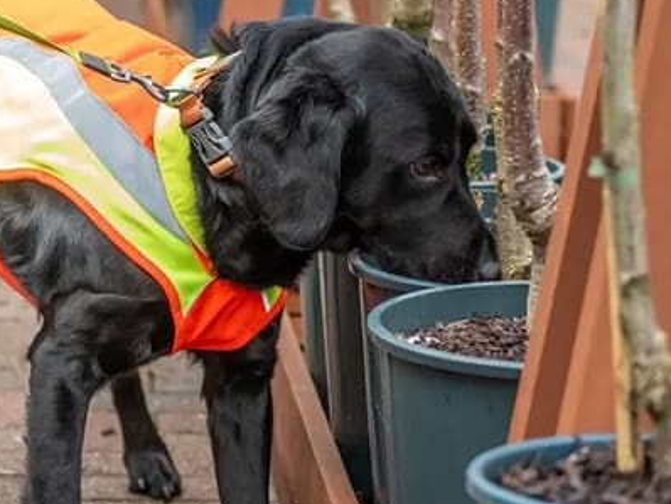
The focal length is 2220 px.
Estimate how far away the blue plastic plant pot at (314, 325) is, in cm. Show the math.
Edge pixels: (315, 260), (324, 406)
True span ~ 33.4 cm
Apparent span = sqrt((324 - 315)**2 + (406 - 260)**2) = 146 px
Distance from the camera = focal length * true span / apparent span = 2220 * 33.4 / 146 = 507.9 cm
